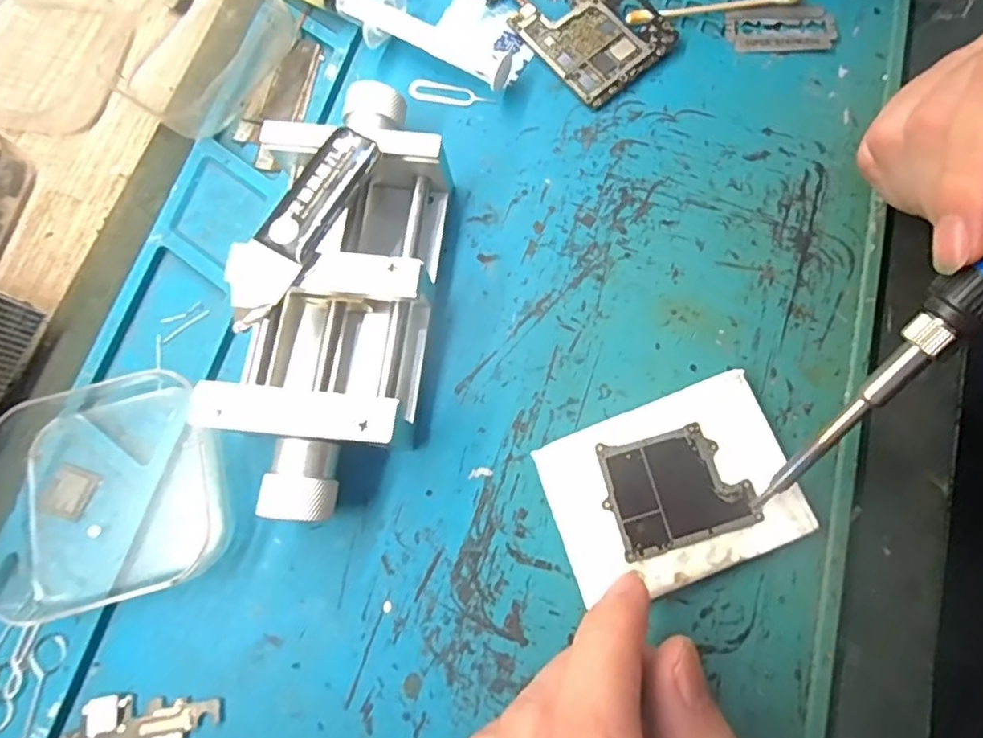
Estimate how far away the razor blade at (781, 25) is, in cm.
23.7
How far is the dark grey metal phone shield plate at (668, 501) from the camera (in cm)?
18.5
